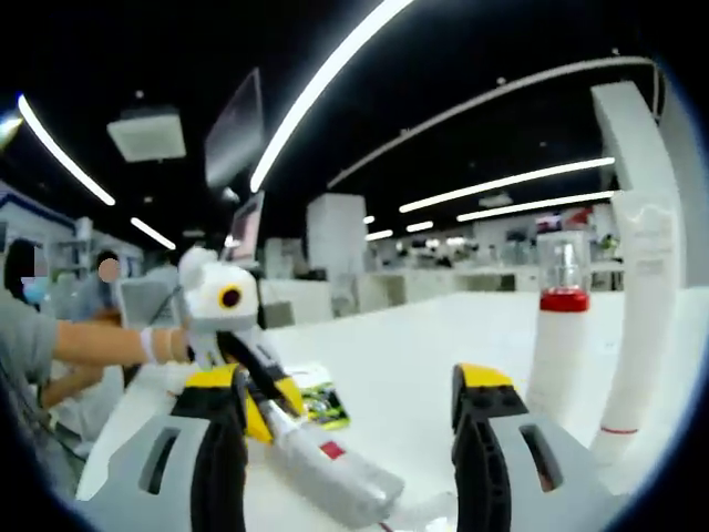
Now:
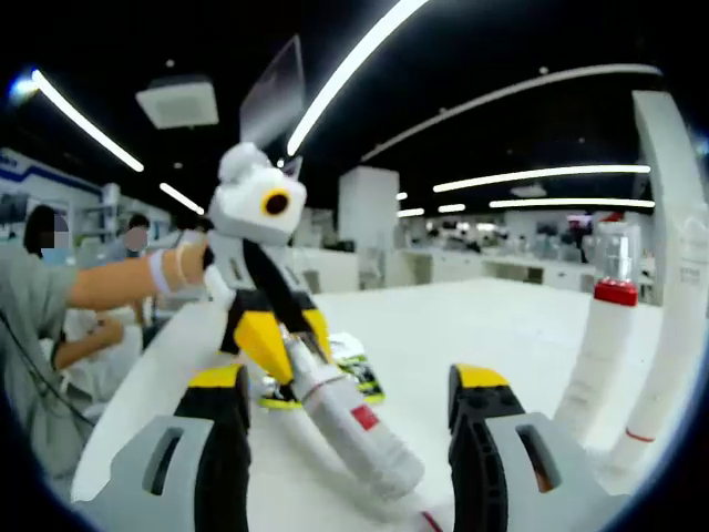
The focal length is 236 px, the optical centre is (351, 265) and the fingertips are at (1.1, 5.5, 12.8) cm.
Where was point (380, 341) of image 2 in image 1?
[348, 368]
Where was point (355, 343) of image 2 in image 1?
[321, 371]
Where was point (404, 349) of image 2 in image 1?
[371, 374]
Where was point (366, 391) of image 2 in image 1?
[332, 416]
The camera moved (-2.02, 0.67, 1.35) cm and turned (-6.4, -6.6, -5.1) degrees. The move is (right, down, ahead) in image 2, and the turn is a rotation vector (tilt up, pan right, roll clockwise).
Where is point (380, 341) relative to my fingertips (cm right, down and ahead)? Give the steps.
Match in image 1: (348, 368)
Lens distortion: too large to triangulate
Depth by eye ≈ 33.6 cm
Right of the camera ≈ 4.4 cm
Down from the camera ≈ 11.4 cm
From the fingertips = (right, down, depth) - fingertips = (4.4, 11.4, 33.6) - (1.1, 5.5, 12.8) = (3.3, 5.9, 20.8) cm
Between the fingers? no
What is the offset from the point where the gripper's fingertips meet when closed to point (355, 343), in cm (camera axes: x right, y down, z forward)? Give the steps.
Match in image 1: (321, 371)
Lens distortion: too large to triangulate
Depth by eye ≈ 33.0 cm
Right of the camera ≈ 0.6 cm
Down from the camera ≈ 11.3 cm
From the fingertips = (right, down, depth) - fingertips = (0.6, 11.3, 33.0) - (1.1, 5.5, 12.8) = (-0.5, 5.8, 20.2) cm
Between the fingers? no
